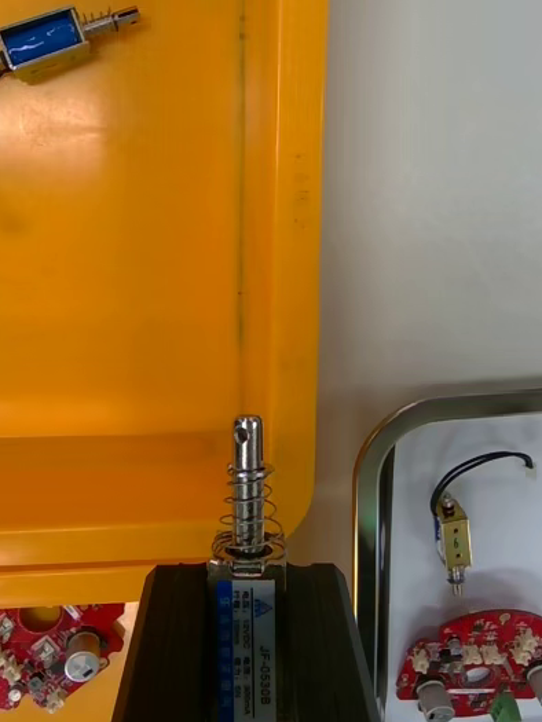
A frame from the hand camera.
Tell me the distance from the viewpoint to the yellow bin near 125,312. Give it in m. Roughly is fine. 0.24 m
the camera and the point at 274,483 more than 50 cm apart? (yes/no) no
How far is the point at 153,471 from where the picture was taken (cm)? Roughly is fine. 23 cm
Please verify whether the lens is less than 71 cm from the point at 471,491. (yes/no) yes
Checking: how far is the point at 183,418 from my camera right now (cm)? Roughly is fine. 25 cm
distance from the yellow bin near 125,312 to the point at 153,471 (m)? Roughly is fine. 0.07 m
